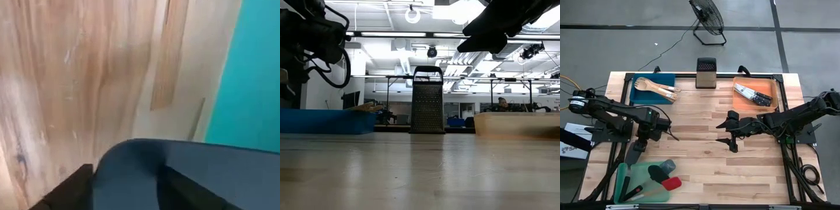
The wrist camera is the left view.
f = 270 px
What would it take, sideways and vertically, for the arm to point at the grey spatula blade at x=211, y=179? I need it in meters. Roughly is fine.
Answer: 0.03 to the right, then 0.00 up
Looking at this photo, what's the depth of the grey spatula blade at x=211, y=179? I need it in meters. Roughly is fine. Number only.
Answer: 0.11
